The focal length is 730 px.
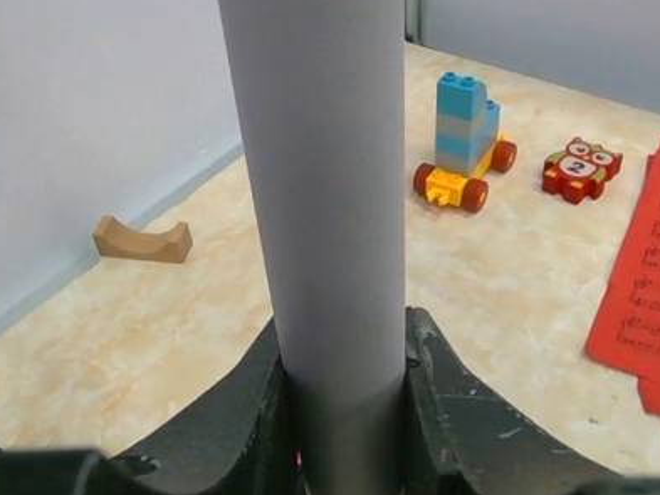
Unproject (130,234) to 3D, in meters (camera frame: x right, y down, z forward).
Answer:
(-0.168, -0.012, 0.617)

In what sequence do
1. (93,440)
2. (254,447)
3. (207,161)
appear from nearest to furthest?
1. (254,447)
2. (93,440)
3. (207,161)

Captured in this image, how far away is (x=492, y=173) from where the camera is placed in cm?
66.2

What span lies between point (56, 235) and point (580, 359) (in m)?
0.427

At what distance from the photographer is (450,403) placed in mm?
95

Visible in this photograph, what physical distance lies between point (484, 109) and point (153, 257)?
30.1 centimetres

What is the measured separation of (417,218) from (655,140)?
25.7cm

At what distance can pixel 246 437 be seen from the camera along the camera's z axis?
3.30 inches

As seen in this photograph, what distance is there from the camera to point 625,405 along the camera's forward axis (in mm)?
471

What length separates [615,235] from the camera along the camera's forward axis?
1.938 ft

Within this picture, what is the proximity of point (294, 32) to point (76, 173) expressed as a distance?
0.580 m

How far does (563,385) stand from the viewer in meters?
0.488

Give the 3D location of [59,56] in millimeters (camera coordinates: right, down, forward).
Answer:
(-206, -147, 557)

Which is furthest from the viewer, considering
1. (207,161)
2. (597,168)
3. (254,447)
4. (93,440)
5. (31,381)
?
(207,161)

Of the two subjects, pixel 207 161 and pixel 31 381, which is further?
pixel 207 161

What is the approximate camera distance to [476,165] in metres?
0.627

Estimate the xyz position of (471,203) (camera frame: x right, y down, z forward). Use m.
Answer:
(0.121, -0.037, 0.616)

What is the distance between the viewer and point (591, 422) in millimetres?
466

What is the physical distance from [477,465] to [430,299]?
0.486 m

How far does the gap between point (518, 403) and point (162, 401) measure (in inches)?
9.52

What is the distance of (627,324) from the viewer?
51.8 centimetres

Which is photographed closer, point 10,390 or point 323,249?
point 323,249

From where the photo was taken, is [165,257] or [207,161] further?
[207,161]
